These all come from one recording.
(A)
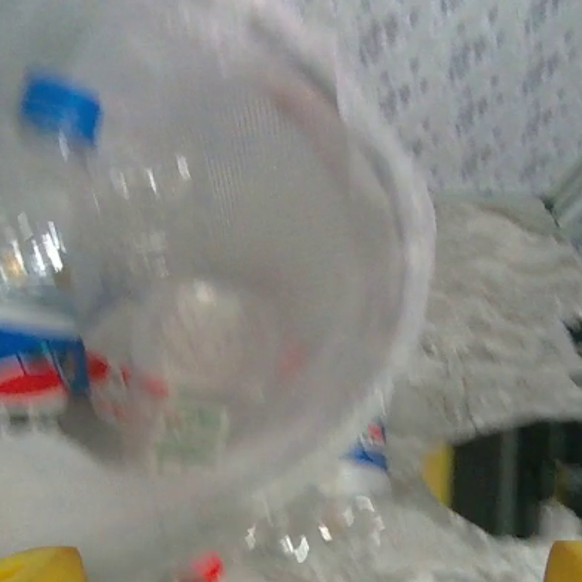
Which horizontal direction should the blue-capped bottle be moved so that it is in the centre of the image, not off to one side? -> right
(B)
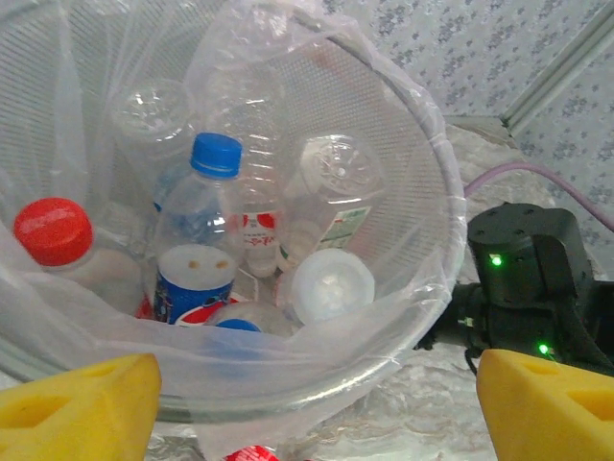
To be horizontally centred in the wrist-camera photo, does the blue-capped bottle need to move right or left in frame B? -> right
